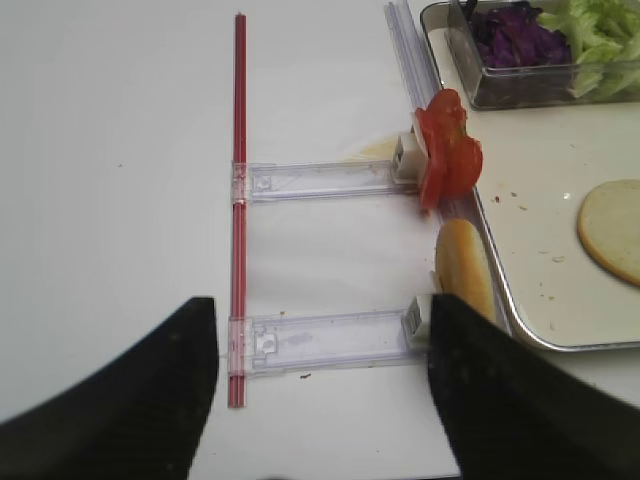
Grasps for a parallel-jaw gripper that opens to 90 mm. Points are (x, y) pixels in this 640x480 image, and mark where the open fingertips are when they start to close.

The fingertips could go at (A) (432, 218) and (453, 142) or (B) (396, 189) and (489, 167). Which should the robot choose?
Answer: B

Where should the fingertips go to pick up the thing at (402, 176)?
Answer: [[394, 134], [487, 178]]

